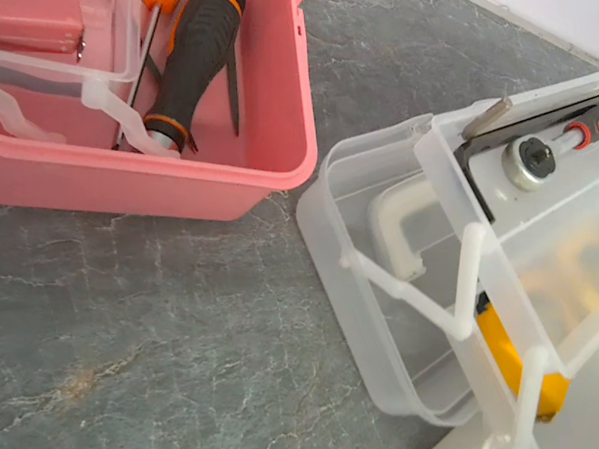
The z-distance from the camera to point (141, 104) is 31.7 cm.
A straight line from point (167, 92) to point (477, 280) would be 19.2 cm long.
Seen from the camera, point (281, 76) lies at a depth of 30.8 cm.
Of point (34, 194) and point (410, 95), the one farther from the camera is point (410, 95).
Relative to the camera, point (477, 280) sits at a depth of 25.2 cm.
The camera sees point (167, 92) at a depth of 30.3 cm.
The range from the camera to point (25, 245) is 27.0 cm.
